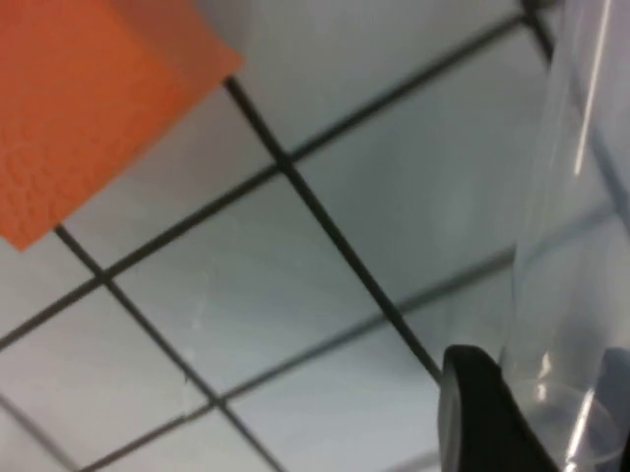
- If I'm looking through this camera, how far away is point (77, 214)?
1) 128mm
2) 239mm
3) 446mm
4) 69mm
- 1
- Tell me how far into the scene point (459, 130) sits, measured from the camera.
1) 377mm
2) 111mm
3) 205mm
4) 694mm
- 2
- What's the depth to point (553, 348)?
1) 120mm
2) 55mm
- 1
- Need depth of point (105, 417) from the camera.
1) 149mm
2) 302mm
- 1
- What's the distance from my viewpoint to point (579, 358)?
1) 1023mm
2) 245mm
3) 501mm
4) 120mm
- 4
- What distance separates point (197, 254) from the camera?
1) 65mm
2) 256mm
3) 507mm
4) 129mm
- 4
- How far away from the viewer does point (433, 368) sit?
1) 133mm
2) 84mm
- 1
